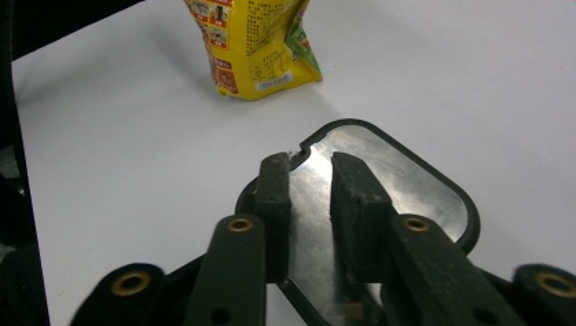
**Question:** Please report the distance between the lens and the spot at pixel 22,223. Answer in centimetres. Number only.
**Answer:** 39

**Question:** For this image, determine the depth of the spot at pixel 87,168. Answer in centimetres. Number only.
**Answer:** 26

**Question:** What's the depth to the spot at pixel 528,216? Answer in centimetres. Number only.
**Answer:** 18

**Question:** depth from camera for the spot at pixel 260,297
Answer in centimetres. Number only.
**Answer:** 5

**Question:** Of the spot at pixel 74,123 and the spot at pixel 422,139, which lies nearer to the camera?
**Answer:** spot at pixel 422,139

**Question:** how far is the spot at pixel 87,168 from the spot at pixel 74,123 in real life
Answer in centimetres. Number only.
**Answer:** 7

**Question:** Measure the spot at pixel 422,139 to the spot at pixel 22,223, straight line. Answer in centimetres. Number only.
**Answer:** 49

